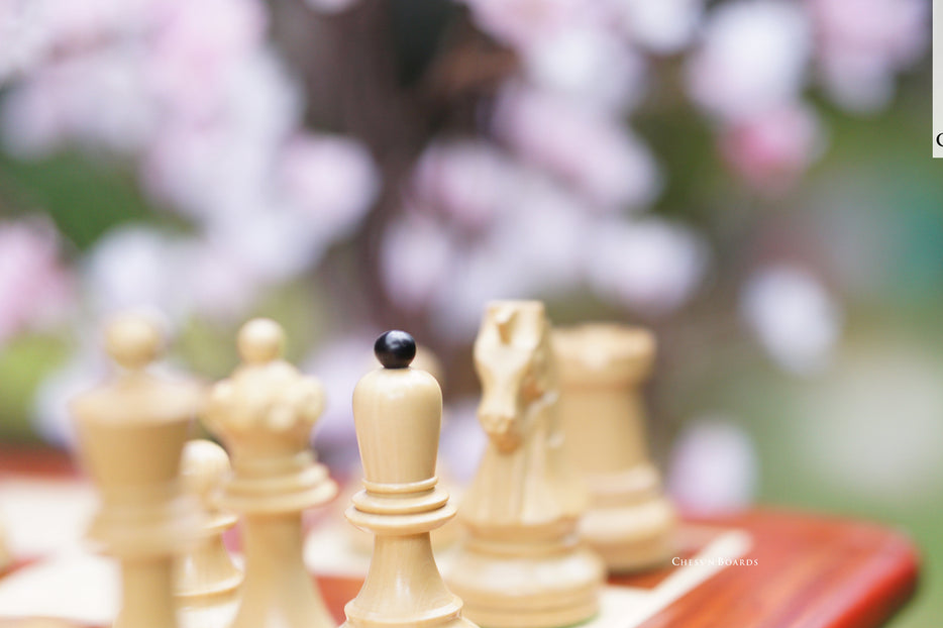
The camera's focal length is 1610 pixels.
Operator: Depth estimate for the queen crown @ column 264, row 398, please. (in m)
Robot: The queen crown @ column 264, row 398 sits about 0.294 m away.
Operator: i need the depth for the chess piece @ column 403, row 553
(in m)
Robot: 0.336 m.
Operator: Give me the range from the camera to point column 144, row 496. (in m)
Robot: Maybe 0.283 m.
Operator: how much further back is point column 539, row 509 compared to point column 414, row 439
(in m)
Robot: Around 0.053 m, I think.
